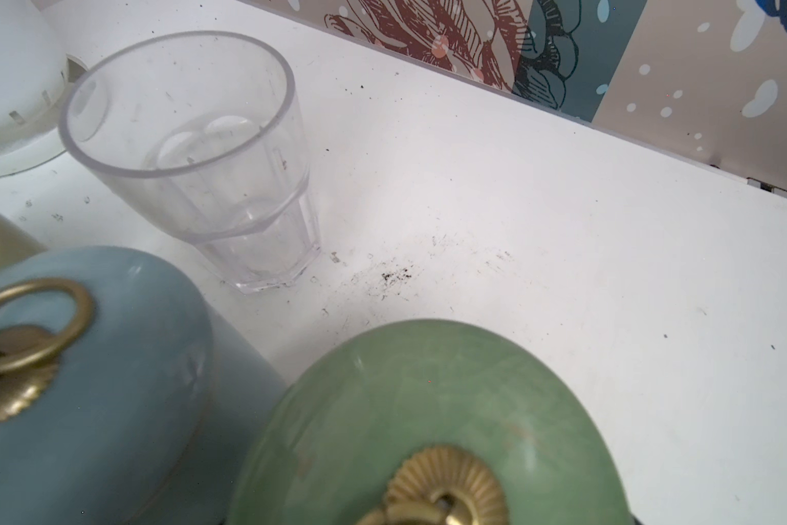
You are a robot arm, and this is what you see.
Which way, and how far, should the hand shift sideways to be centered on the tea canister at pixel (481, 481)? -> Maybe 0.009 metres to the right.
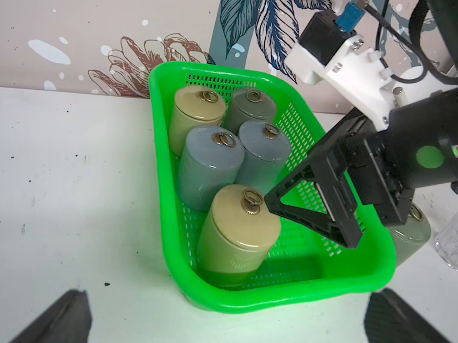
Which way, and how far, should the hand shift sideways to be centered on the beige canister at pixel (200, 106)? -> Maybe 0.042 metres to the left.
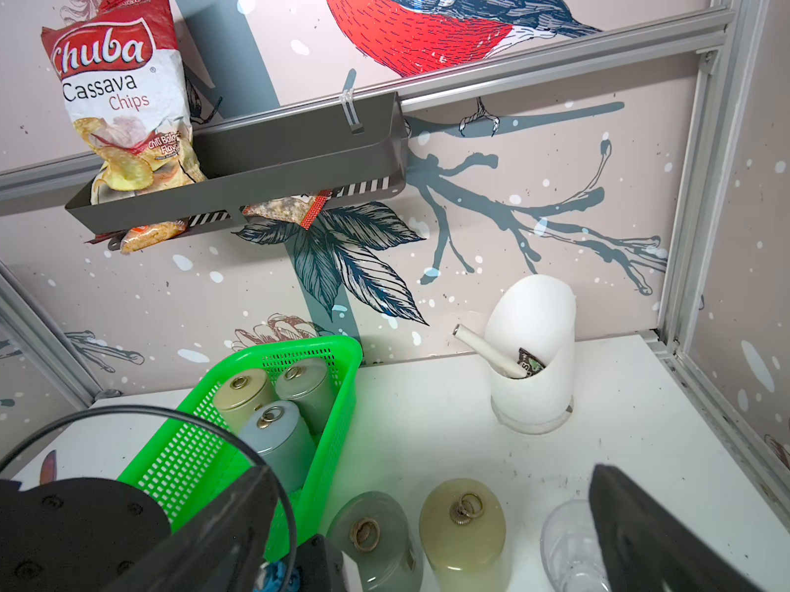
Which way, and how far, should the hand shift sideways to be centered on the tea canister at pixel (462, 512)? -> Maybe 0.028 metres to the right.
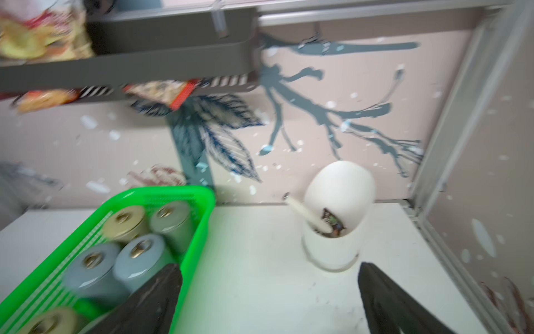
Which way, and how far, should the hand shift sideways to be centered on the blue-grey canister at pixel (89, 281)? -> Maybe 0.291 metres to the left.
